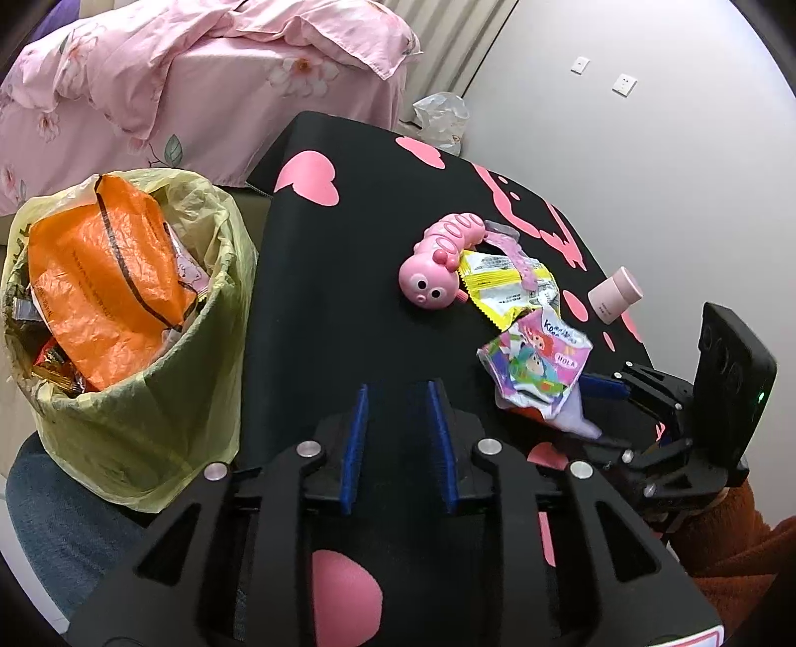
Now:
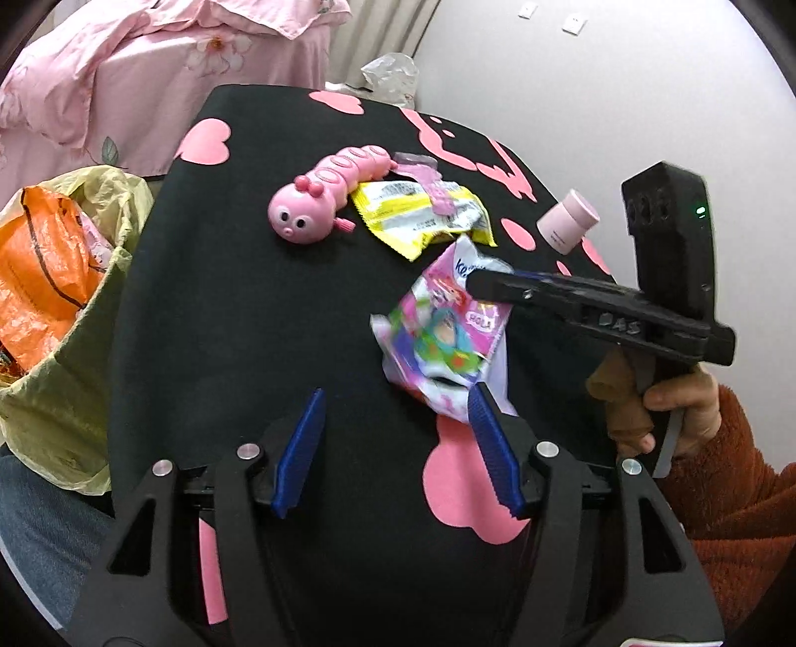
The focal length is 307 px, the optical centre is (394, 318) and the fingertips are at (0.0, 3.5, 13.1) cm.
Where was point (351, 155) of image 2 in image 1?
[458, 223]
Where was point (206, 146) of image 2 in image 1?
[315, 183]
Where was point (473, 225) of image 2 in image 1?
[550, 302]
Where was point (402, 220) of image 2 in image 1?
[495, 292]
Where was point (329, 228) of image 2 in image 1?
[453, 298]
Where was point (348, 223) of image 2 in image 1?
[463, 294]
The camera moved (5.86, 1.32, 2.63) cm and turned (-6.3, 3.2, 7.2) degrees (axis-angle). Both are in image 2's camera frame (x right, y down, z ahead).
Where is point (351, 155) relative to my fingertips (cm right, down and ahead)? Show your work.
Match in image 1: (458, 223)
Lens distortion: too large to triangulate
Depth by eye ≈ 20.4 cm
Right of the camera ≈ -3.2 cm
Down from the camera ≈ -12.1 cm
Offset = (right, down, depth) - fingertips = (-3.2, -12.1, 20.4) - (0.0, 3.5, 13.1) = (-3.2, -15.6, 7.3) cm
Is that point where the fingertips would close? no
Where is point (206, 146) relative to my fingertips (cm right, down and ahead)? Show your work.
Match in image 1: (315, 183)
Lens distortion: too large to triangulate
Depth by eye ≈ 18.0 cm
Right of the camera ≈ -14.8 cm
Down from the camera ≈ -13.5 cm
Offset = (right, down, depth) - fingertips = (-14.8, -13.5, 18.0) - (0.0, 3.5, 13.1) = (-14.8, -17.0, 4.9) cm
Is that point where the fingertips would close? no
